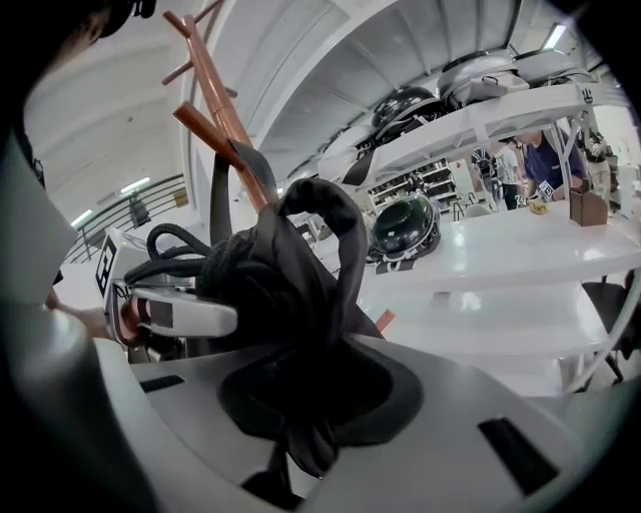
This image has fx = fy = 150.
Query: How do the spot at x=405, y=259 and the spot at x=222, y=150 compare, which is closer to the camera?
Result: the spot at x=222, y=150
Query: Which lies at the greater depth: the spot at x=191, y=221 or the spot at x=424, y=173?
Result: the spot at x=424, y=173
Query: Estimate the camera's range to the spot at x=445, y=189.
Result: about 379.6 centimetres
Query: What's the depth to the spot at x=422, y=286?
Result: about 47.5 centimetres
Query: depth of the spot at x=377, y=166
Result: about 37.4 centimetres
